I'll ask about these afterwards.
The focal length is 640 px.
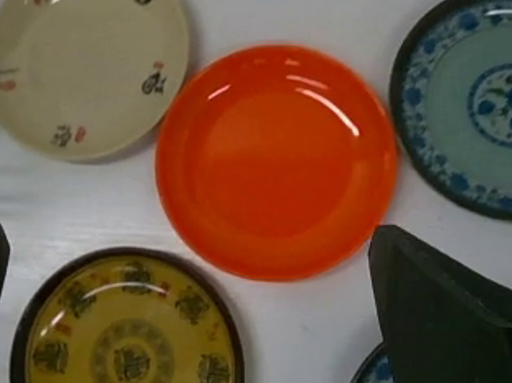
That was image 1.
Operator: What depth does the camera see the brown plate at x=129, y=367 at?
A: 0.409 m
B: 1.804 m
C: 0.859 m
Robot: A
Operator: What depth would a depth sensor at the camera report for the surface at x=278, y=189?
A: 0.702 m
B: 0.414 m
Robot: B
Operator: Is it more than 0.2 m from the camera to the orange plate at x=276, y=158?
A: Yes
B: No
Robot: A
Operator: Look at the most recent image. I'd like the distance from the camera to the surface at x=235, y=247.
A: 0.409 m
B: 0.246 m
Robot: A
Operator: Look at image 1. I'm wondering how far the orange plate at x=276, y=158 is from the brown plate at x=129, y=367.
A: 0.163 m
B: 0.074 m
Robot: A
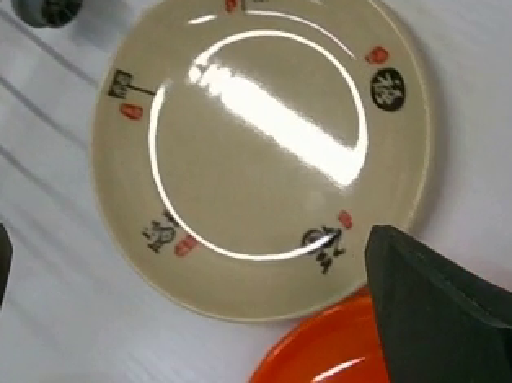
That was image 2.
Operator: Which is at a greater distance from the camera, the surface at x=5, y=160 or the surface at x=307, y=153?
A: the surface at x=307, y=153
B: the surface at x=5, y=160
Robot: B
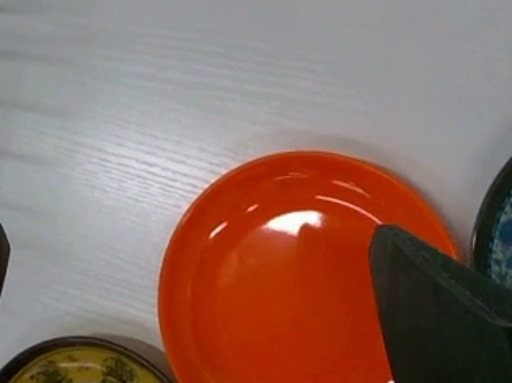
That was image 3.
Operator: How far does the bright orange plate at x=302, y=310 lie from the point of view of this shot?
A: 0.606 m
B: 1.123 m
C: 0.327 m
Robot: C
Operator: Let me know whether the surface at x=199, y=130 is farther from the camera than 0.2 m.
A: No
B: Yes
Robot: B
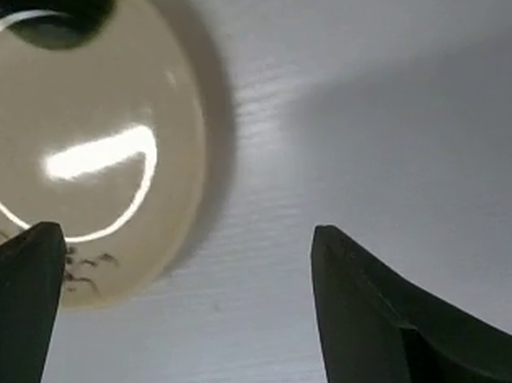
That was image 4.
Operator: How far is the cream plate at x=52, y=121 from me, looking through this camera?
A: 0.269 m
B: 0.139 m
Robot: A
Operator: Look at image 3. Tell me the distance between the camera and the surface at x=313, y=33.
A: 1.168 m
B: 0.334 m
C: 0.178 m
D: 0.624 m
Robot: B
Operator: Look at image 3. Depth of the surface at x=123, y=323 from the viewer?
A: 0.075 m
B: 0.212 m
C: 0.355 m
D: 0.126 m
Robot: C
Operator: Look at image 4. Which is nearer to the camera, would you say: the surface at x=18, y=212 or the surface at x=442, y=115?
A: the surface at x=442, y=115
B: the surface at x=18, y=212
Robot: A
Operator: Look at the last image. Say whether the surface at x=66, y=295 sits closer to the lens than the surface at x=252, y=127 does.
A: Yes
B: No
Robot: B
